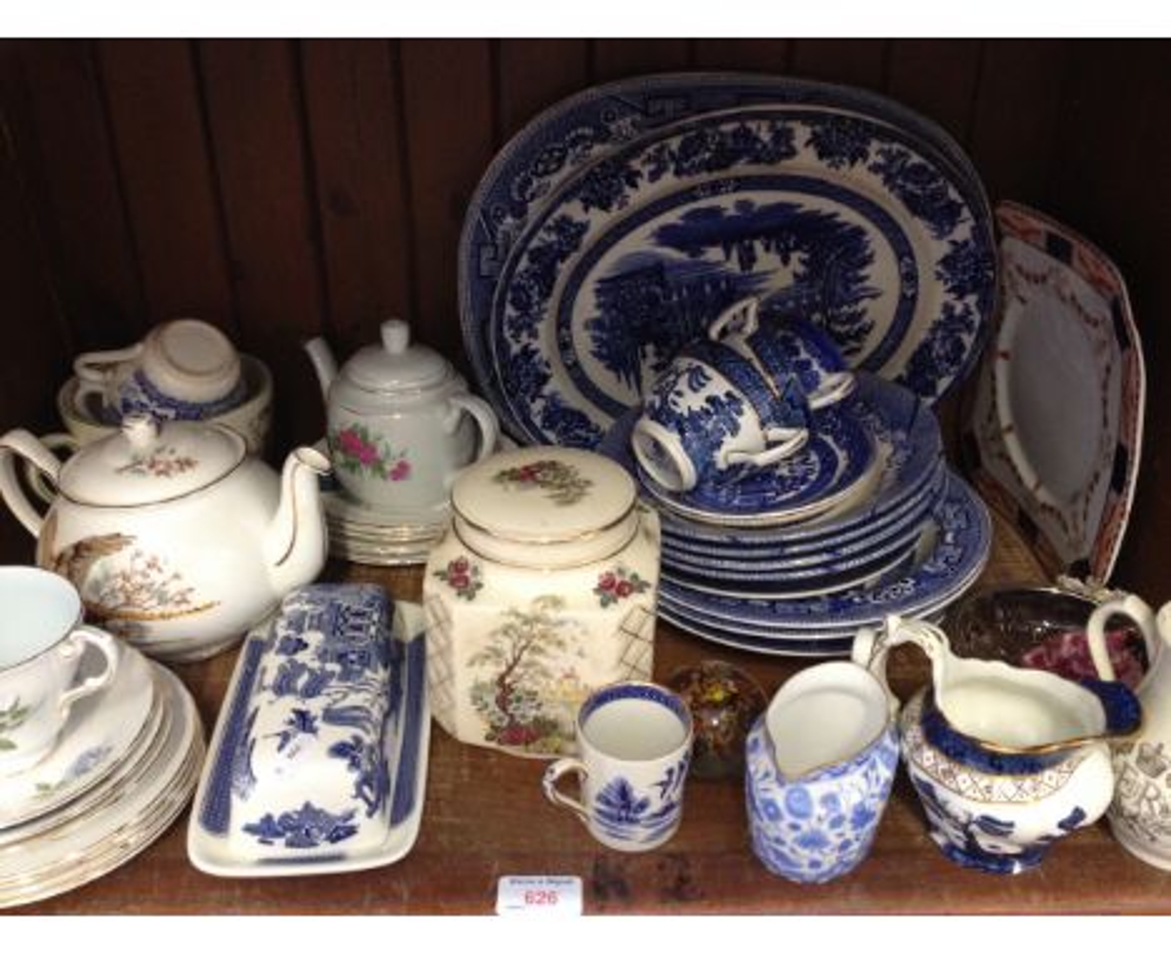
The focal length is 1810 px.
- width of the tall white teapot located at [401, 424]: 11.3 cm
- the small lidded pot located at [539, 596] measured width: 12.0 cm
- the porcelain cream jug located at [1007, 752] measured width: 13.6 cm
- distance the small lidded pot located at [539, 596] to the blue and white willow platter located at [619, 128]: 33.2 cm
- more distant of the blue and white willow platter located at [619, 128] / the porcelain cream jug located at [1007, 752]: The blue and white willow platter
- the tall white teapot located at [401, 424] depth estimate: 108.6 cm
- the teapot lid located at [151, 461] to the tall white teapot located at [401, 424] straight line: 16.6 cm
